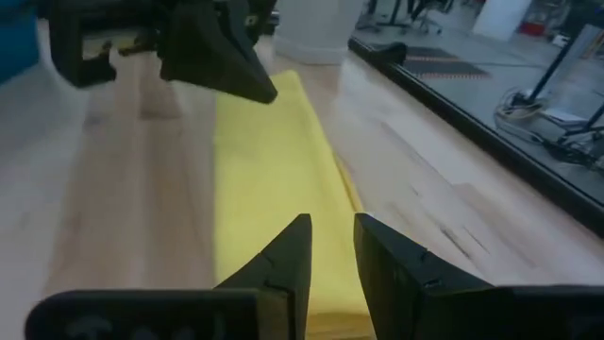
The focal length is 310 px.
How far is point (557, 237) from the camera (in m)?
0.26
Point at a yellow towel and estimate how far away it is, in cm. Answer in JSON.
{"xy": [279, 178], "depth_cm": 23.9}
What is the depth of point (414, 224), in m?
0.24
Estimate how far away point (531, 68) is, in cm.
399.9
